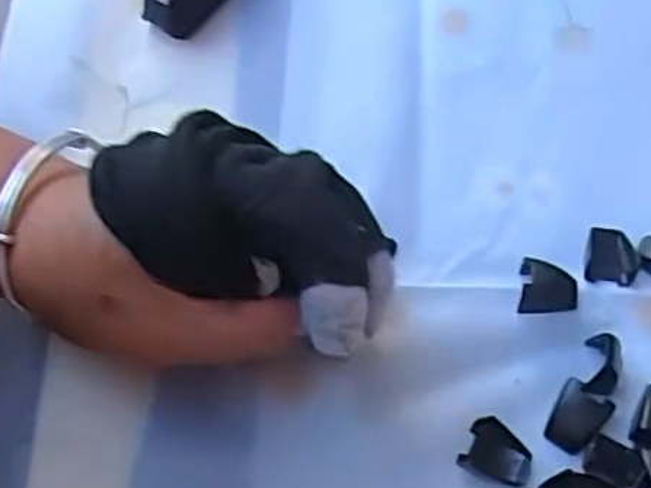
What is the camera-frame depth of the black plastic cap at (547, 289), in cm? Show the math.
Edge pixels: (520, 288), (578, 288)
Real span parallel to the image plane ≈ 2.1 cm
Span in the image = 578 − 520 = 58 px
Focal length ≈ 870 px
Depth = focal length × real span ÷ span in the image = 870 × 2.1 ÷ 58 = 31.5 cm
